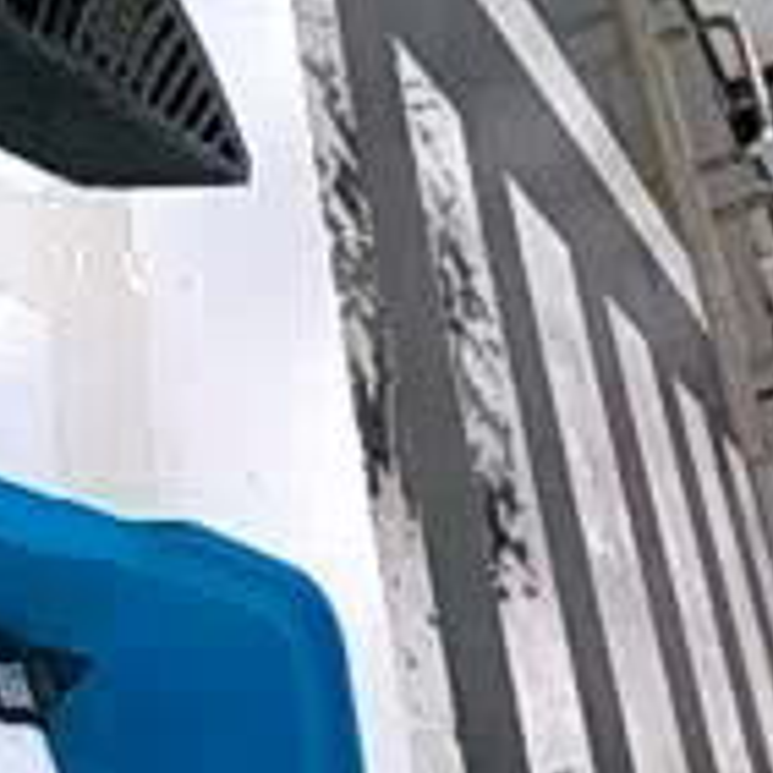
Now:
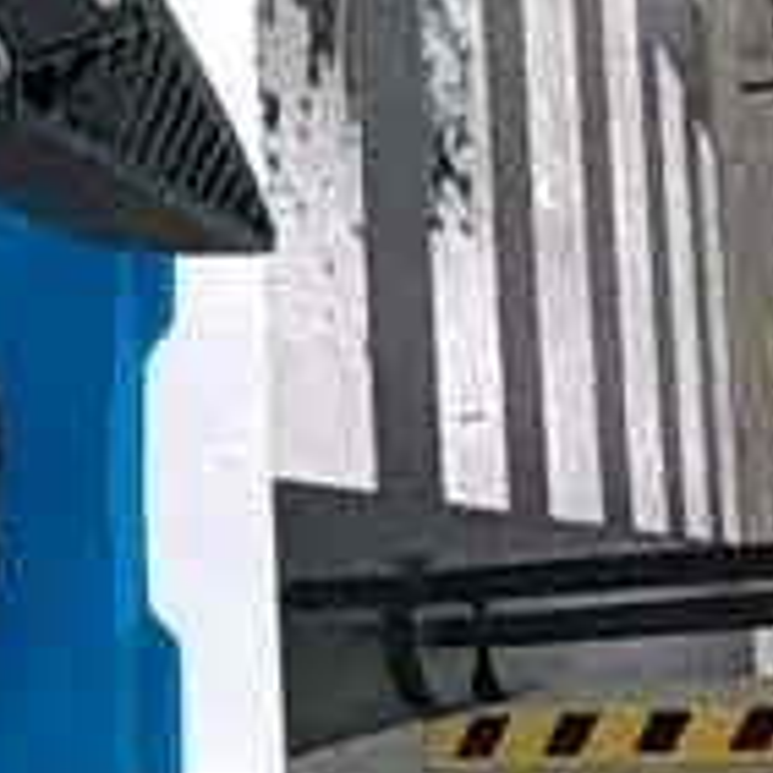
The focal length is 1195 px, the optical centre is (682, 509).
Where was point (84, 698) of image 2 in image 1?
out of view
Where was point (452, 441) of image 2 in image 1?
out of view
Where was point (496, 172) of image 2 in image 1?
[548, 531]
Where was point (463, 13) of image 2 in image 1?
[497, 397]
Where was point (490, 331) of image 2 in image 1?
[568, 685]
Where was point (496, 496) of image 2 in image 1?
out of view
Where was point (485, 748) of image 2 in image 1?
out of view
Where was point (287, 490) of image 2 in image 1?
out of view
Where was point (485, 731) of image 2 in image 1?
out of view
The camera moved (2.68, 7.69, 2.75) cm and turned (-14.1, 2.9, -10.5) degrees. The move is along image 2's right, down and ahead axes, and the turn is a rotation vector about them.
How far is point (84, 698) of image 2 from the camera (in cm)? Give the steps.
Match in image 1: out of view, so can't triangulate
Depth by eye ≈ 31.4 cm
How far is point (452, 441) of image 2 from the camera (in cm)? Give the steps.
Match in image 1: out of view, so can't triangulate
Depth by eye ≈ 269.0 cm
